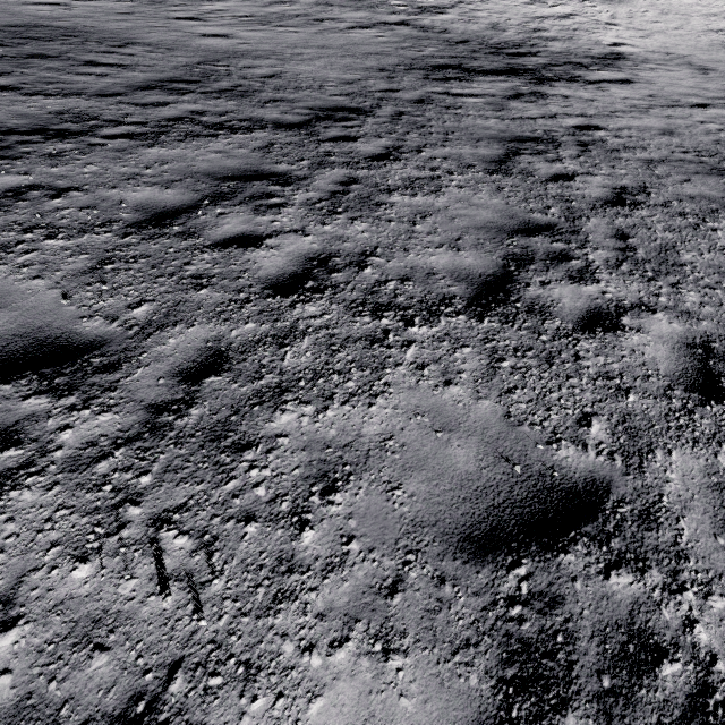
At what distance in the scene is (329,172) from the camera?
19.5ft

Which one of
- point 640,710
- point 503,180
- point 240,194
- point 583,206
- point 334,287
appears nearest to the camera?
point 640,710

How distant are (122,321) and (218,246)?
144 centimetres

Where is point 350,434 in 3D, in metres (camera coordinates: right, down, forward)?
(-0.09, 0.53, 2.69)

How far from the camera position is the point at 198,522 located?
7.25ft

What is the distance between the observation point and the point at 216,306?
352cm

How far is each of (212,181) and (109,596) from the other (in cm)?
527

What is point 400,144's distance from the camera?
7.11 meters

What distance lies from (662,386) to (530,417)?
142 cm

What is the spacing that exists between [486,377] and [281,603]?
2.28m

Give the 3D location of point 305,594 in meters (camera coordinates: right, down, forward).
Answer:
(-0.32, 1.29, 2.01)

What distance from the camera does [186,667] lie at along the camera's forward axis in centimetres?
178

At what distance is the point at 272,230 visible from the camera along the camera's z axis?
456 cm

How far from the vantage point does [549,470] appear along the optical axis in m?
2.63

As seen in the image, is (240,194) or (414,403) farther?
(240,194)

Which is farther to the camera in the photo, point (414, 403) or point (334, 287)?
point (334, 287)

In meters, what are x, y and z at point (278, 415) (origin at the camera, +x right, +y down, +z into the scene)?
(-0.64, 0.40, 2.75)

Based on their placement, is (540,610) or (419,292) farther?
(419,292)

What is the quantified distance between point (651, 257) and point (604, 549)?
4364 mm

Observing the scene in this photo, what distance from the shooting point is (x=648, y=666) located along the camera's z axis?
193 centimetres

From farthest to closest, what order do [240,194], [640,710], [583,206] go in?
1. [583,206]
2. [240,194]
3. [640,710]

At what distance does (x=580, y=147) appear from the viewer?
7781mm

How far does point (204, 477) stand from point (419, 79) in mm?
12577
